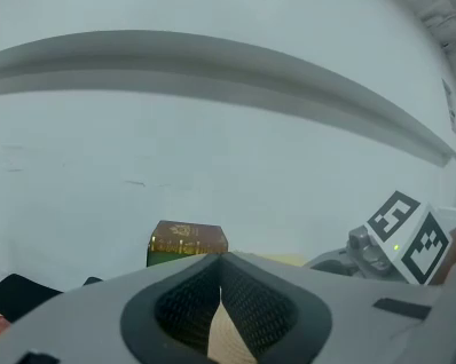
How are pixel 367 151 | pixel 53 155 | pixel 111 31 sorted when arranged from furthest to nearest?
pixel 367 151
pixel 53 155
pixel 111 31

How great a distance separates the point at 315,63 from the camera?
0.529 m

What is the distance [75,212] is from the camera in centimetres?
50.5

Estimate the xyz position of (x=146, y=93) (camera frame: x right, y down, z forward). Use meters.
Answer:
(-0.298, -0.327, 0.548)

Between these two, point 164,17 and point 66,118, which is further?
point 66,118

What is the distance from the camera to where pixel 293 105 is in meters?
0.692

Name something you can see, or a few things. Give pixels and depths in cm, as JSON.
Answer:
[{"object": "box", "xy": [186, 238], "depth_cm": 46.9}]

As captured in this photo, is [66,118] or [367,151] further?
[367,151]

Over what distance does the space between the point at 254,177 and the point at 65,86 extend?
0.856 meters

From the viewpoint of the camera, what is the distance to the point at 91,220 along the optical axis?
52.4 cm

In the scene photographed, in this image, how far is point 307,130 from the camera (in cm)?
71.4

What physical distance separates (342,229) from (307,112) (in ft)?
1.964

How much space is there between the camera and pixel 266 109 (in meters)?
0.663

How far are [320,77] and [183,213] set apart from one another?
767 mm

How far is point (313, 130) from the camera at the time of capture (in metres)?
0.722

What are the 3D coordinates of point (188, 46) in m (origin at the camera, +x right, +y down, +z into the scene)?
(-0.129, -0.466, 0.485)

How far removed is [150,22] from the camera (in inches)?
15.42

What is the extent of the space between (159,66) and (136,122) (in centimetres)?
23.7
